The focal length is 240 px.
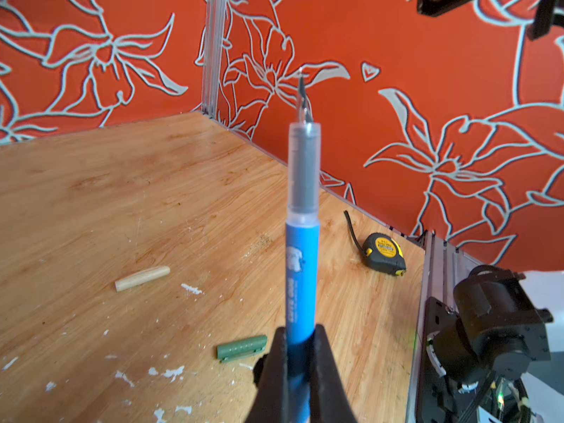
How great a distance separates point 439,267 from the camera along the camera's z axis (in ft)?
1.60

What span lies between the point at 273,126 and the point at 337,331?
544 millimetres

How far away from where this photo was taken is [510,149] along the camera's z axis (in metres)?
0.43

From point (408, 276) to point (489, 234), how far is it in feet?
0.81

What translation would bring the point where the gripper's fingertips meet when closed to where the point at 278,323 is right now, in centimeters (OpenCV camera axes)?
(-0.9, 8.9, 22.4)

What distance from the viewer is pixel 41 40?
0.42m

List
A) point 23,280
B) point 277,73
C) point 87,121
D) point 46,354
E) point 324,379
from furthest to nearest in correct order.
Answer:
point 277,73 → point 87,121 → point 23,280 → point 46,354 → point 324,379

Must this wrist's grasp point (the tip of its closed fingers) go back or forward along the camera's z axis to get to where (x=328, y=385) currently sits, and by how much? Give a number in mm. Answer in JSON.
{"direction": "back", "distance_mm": 28}

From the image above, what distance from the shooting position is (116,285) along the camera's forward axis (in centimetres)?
29.5

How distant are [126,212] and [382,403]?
43.1 cm

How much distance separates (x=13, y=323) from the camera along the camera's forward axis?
10.10 inches

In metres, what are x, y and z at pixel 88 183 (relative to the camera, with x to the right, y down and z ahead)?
(-0.318, -0.043, 0.410)

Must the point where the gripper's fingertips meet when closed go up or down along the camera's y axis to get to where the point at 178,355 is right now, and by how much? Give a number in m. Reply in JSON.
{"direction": "down", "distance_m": 0.097}

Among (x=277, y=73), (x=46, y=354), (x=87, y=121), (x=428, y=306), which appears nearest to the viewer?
(x=46, y=354)

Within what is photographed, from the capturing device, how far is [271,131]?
2.312ft

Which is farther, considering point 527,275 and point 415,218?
point 415,218

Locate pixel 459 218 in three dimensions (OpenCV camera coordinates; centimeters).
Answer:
(41.3, 1.4, 52.9)

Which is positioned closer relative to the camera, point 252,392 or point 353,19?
point 252,392

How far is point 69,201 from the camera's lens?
37.6 centimetres

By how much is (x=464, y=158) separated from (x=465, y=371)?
382 mm

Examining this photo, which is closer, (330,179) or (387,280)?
(387,280)

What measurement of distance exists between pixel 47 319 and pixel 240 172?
0.37 meters

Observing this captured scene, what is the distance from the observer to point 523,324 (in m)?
0.22

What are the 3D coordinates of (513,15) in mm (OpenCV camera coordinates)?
(382, -303, 358)

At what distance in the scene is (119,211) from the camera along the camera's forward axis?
1.265 feet

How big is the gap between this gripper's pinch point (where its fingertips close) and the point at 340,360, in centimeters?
25.4

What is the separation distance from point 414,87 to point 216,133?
48.8cm
